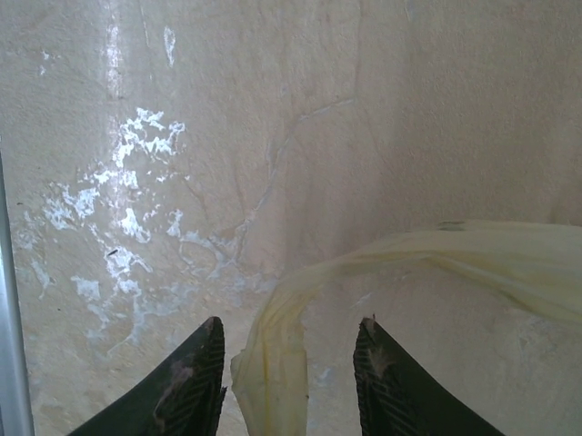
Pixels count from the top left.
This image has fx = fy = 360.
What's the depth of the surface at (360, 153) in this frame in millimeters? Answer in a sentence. The distance from the camera to the surface at (360, 153) is 139 mm.
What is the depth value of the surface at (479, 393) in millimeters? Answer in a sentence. The z-distance from the camera to the surface at (479, 393) is 174 mm.
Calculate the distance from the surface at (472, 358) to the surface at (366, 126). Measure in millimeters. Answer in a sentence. Going straight from the surface at (472, 358) to the surface at (366, 126) covers 121 mm.
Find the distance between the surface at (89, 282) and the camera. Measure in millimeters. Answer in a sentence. Looking through the camera, the surface at (89, 282) is about 142 mm away.
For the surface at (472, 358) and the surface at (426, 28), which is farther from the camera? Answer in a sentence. Between the surface at (472, 358) and the surface at (426, 28), the more distant from the lens is the surface at (472, 358).
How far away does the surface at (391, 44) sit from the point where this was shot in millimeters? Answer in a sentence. The distance from the camera to the surface at (391, 44) is 129 mm.
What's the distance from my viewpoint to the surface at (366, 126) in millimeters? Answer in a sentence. Relative to the camera, the surface at (366, 126) sits at a depth of 136 mm.
